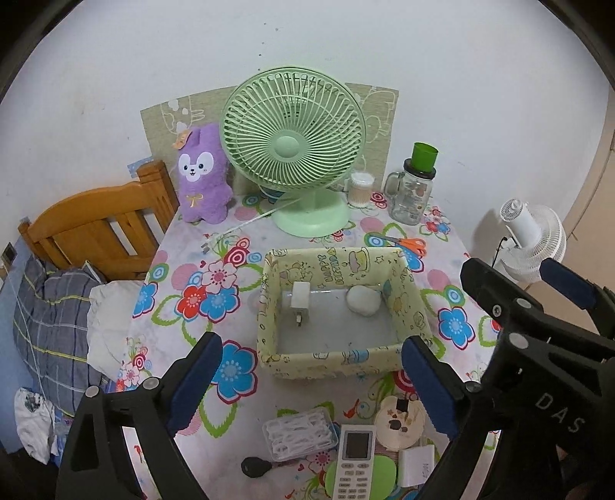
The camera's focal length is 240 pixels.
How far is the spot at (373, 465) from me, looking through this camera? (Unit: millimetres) Around 214 millimetres
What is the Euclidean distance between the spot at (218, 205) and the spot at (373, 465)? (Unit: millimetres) Around 547 millimetres
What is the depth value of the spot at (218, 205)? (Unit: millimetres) Around 477 millimetres
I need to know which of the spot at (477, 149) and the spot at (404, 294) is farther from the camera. The spot at (477, 149)
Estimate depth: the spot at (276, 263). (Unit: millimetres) Around 326 millimetres
